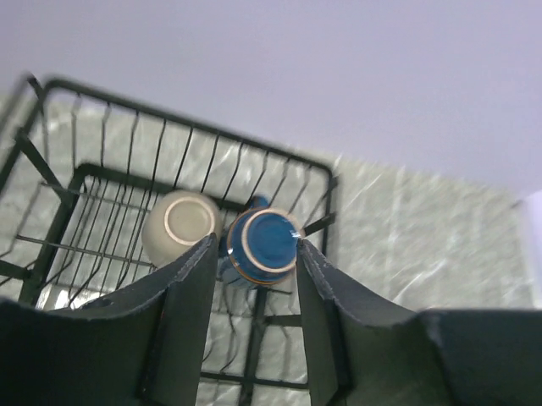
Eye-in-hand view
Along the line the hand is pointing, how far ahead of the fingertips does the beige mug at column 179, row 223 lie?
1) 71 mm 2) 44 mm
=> 1
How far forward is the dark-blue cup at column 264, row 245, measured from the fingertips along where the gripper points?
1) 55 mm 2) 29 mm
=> 1
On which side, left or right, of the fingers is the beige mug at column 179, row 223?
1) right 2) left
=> 2
